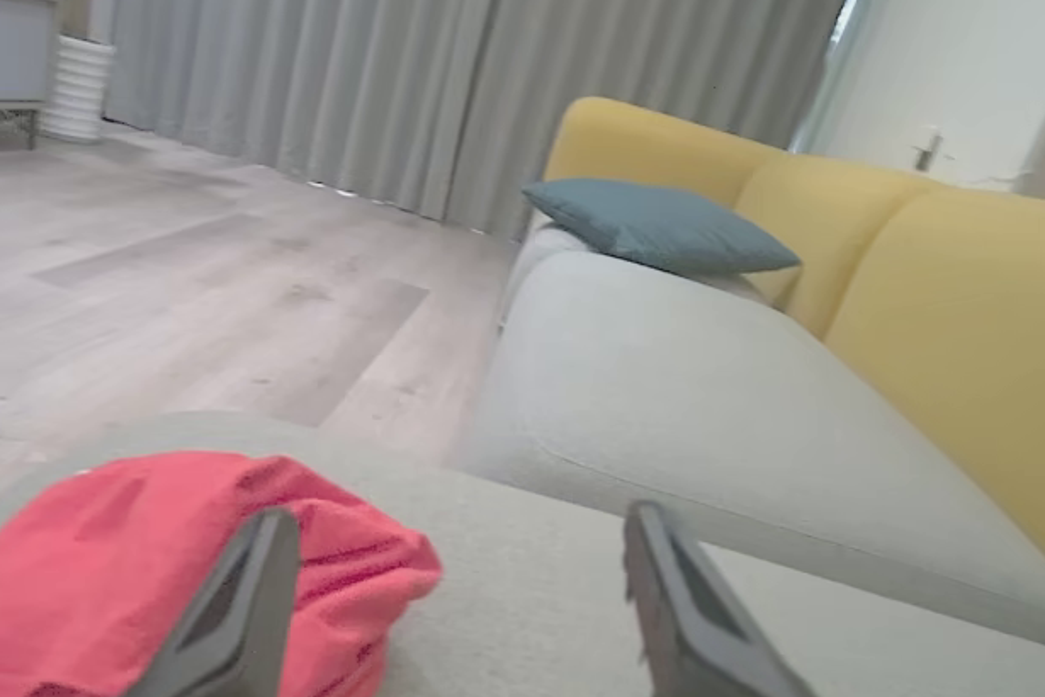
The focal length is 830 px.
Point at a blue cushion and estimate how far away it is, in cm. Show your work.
Position in the image: (658, 225)
Edges: (524, 189), (799, 265)
Size in the image = √((799 - 524)² + (265 - 189)²) = 285 px
Actual size ≈ 64.5 cm
Distance = focal length × actual size / size in the image = 830 × 64.5 / 285 = 187.8 cm
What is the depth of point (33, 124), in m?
2.86
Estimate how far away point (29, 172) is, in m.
2.54
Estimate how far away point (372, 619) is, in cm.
28.4
